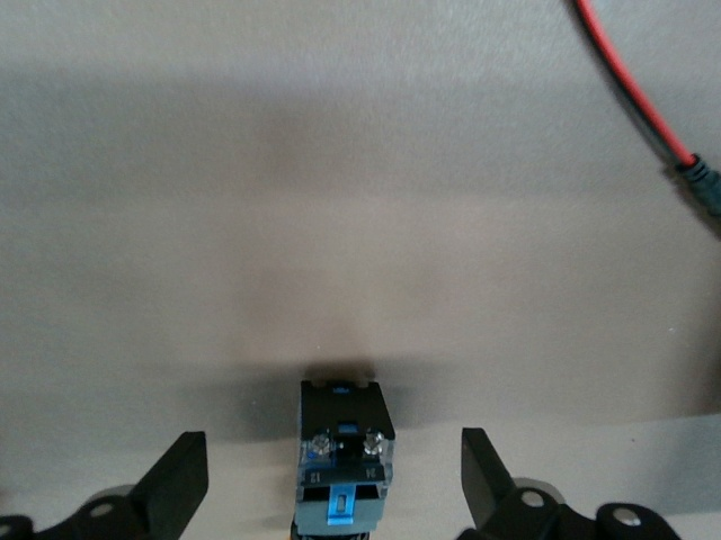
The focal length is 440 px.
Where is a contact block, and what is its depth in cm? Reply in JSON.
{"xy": [341, 461], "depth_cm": 13.7}
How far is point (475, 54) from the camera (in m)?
0.121
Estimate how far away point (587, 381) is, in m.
0.181
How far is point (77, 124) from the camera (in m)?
0.115
